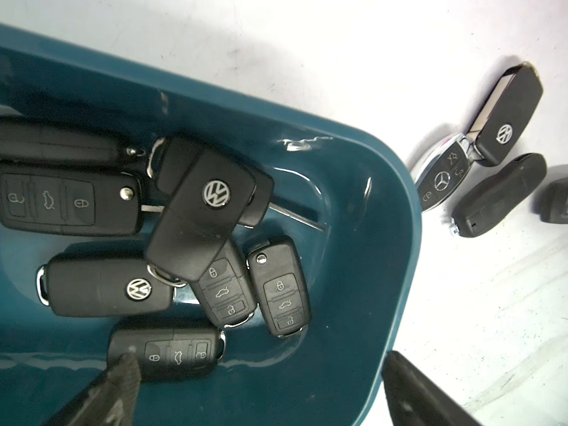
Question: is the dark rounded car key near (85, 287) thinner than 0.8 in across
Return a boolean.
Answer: false

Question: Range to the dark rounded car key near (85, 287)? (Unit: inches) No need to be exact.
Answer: 5 in

